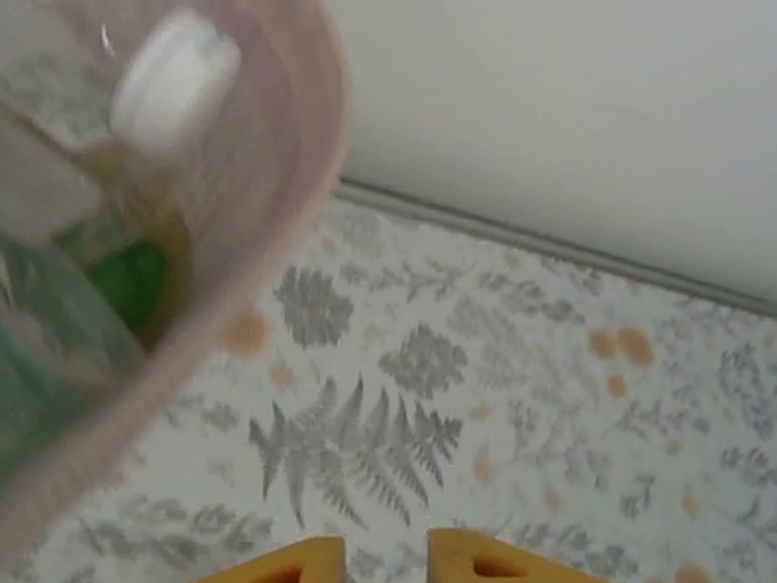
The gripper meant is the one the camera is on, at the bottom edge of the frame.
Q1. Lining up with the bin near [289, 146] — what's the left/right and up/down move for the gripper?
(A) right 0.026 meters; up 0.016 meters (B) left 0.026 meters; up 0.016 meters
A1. (B) left 0.026 meters; up 0.016 meters

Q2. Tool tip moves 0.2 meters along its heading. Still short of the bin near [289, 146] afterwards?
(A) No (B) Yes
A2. (A) No

